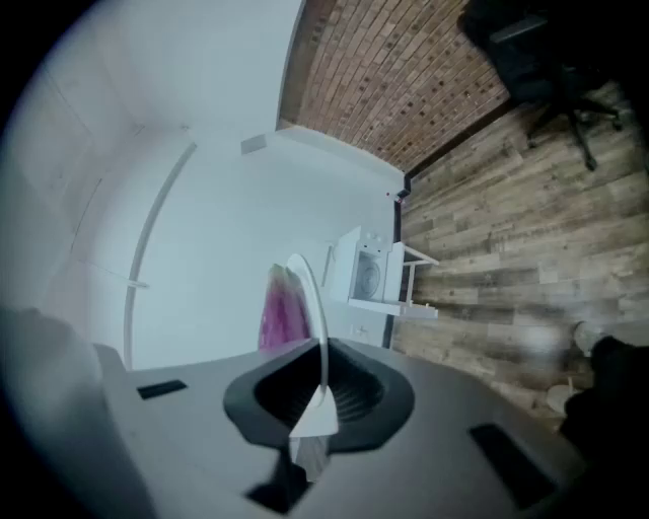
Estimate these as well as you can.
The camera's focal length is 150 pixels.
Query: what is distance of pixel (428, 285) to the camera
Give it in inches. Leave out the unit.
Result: 39.6
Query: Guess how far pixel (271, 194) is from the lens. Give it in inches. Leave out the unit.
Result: 41.9
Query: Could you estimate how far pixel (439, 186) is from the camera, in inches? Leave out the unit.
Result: 41.1
